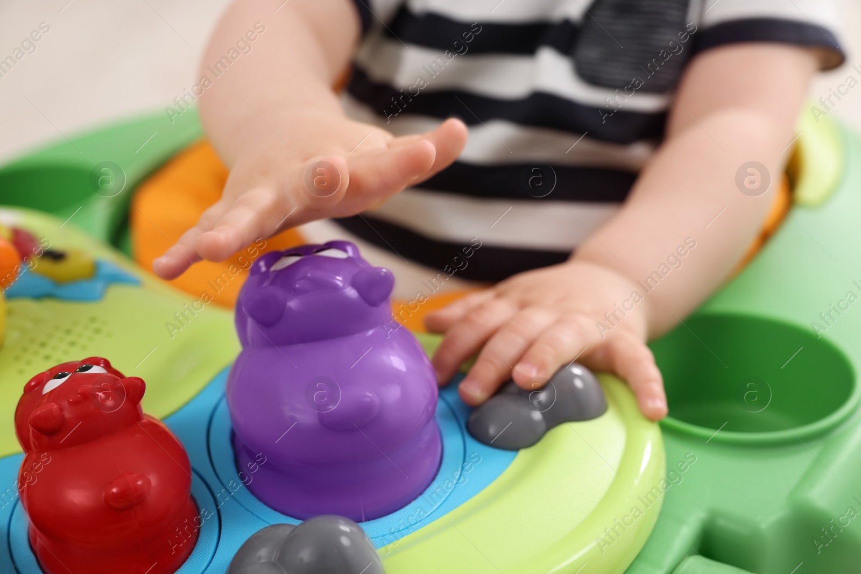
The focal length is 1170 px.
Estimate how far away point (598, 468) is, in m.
0.363
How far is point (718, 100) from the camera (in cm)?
48.6
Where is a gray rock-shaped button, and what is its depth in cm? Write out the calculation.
Location: (537, 408)
Opposite edges: (470, 432), (599, 385)
Apparent size = √((599 - 470)² + (432 - 385)²) = 137 px
Physical size ≈ 4.4 cm
Distance = focal length · physical size / apparent size = 1170 · 4.4 / 137 = 37.6 cm
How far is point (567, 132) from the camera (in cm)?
51.6
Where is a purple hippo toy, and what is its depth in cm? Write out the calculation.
Location: (330, 388)
Opposite edges: (296, 249), (361, 520)
Apparent size = √((361 - 296)² + (520 - 249)²) = 279 px
Physical size ≈ 8.1 cm
Distance = focal length · physical size / apparent size = 1170 · 8.1 / 279 = 34.0 cm
